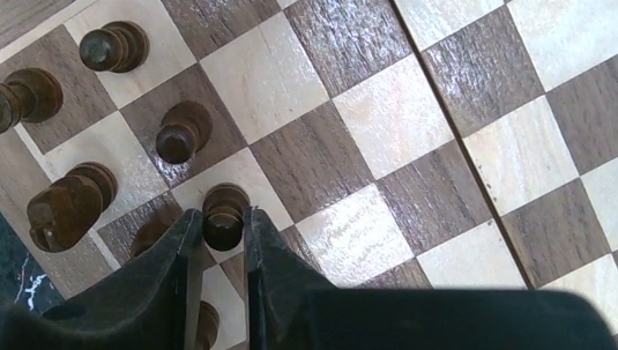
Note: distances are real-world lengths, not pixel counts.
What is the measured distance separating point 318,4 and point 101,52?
0.064m

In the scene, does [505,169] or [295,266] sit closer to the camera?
[295,266]

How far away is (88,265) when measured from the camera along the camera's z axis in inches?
6.52

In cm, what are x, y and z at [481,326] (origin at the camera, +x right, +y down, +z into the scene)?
(1.1, 1.0, 3.4)

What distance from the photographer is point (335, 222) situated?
0.168 m

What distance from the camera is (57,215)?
4.87 inches

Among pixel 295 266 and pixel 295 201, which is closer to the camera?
pixel 295 266

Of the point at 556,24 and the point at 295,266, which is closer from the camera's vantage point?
the point at 295,266

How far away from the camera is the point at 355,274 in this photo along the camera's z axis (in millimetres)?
175

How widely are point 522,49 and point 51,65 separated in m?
0.144

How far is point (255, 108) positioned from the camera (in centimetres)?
15.5

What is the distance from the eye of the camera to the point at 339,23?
0.150 m

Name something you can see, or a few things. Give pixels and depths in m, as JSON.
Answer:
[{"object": "board", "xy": [404, 98], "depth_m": 0.159}, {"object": "dark pawn", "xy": [225, 206], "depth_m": 0.153}]

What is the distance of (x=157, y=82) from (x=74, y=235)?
52mm

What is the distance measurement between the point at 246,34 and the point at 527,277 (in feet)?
0.408

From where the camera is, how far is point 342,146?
0.529 ft

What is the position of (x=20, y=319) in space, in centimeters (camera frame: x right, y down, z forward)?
(-2.3, 1.2, 3.8)

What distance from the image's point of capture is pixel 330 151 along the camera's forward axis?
0.161 metres
